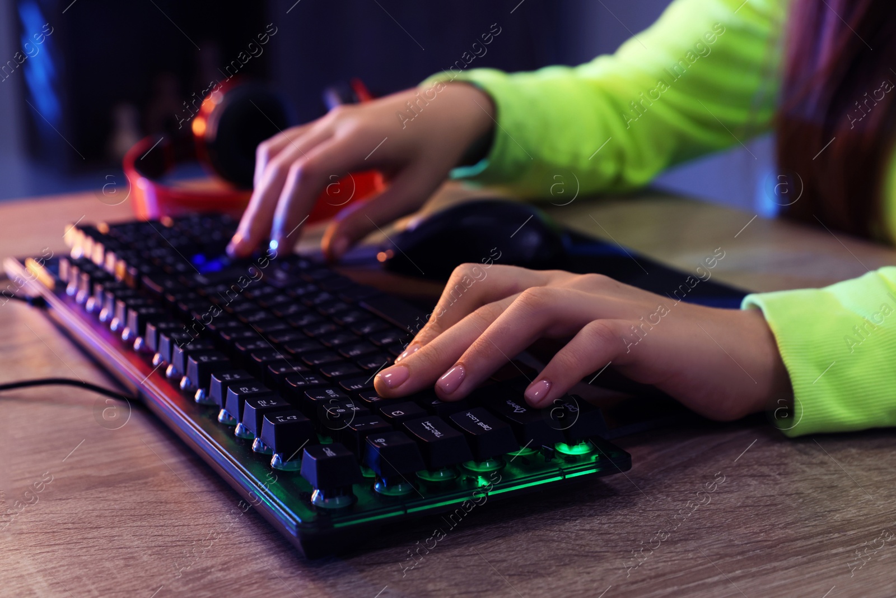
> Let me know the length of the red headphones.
19.5 cm.
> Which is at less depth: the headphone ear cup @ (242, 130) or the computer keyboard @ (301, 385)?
The computer keyboard.
